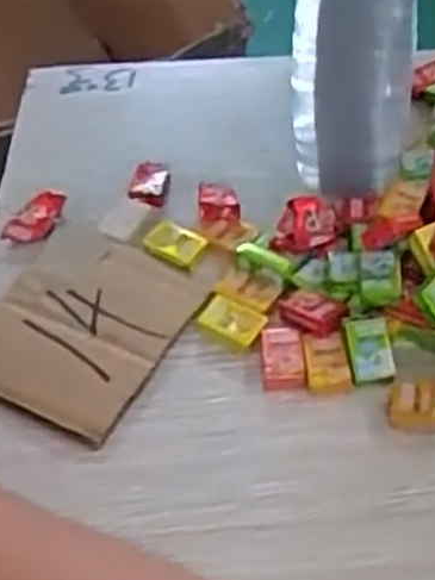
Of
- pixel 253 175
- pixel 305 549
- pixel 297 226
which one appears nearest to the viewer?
pixel 305 549

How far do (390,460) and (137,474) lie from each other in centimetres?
9.6

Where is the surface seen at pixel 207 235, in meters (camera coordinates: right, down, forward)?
(-0.004, -0.025, 0.431)

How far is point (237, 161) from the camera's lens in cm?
47.7

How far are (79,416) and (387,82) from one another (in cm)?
18.6

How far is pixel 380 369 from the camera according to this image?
37.1 centimetres

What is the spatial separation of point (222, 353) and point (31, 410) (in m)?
0.079

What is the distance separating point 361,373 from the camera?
1.219ft

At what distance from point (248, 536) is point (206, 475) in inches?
1.15

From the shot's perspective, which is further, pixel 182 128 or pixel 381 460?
pixel 182 128

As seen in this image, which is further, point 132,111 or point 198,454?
point 132,111

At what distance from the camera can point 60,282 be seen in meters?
0.417

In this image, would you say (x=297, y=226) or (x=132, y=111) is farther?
(x=132, y=111)

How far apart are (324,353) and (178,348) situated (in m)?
0.062

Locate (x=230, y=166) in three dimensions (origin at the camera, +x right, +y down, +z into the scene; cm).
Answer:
(0.7, -6.4, 47.6)

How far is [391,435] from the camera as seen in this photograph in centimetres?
36.0

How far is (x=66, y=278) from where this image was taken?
418 mm

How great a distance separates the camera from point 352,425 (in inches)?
14.32

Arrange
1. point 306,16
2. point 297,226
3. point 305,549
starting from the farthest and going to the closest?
point 297,226, point 306,16, point 305,549

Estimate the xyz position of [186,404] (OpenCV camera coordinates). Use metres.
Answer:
(-0.012, 0.046, 0.378)

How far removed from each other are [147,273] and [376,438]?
129 mm

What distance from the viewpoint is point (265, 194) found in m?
0.464

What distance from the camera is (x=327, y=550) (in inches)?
13.14
